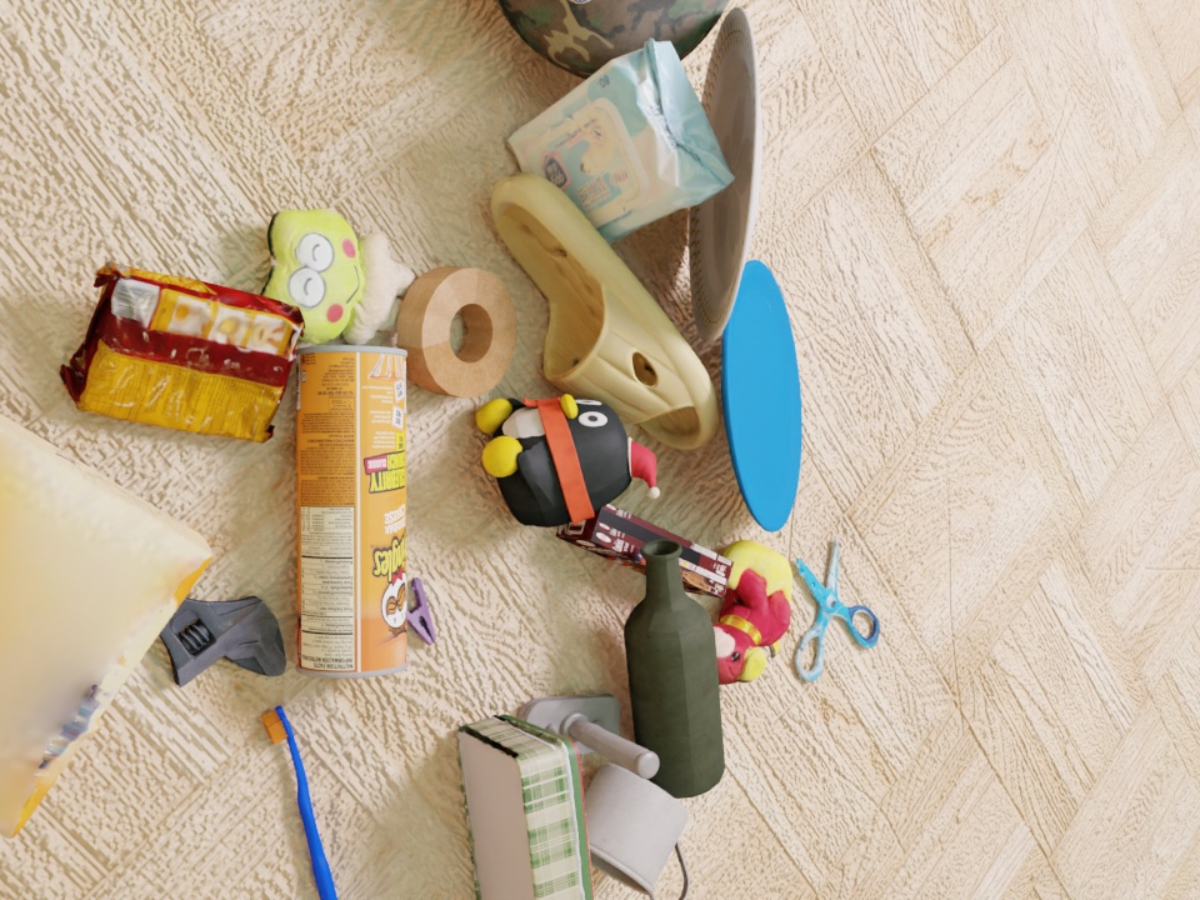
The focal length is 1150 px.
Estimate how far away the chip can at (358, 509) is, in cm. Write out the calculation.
Edge pixels: (347, 344), (351, 677)
Physical size across the line of sight: about 22.5 cm
Apparent size = sqrt((351 - 347)^2 + (677 - 344)^2) = 333 px
Depth = focal length * physical size / apparent size = 1150 * 22.5 / 333 = 77.7 cm
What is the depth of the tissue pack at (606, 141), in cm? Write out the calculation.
Edge pixels: (521, 170), (692, 86)
Physical size across the line of sight: about 13.8 cm
Apparent size = sqrt((692 - 521)^2 + (170 - 86)^2) = 191 px
Depth = focal length * physical size / apparent size = 1150 * 13.8 / 191 = 83.1 cm
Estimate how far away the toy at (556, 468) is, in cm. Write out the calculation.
Edge pixels: (481, 460), (656, 460)
Physical size across the line of sight: about 12.9 cm
Apparent size = 656 - 481 = 175 px
Depth = focal length * physical size / apparent size = 1150 * 12.9 / 175 = 84.8 cm
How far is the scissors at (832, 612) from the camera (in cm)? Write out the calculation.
Edge pixels: (801, 558), (802, 681)
Physical size across the line of sight: about 11.4 cm
Apparent size = sqrt((802 - 801)^2 + (681 - 558)^2) = 123 px
Depth = focal length * physical size / apparent size = 1150 * 11.4 / 123 = 106.6 cm
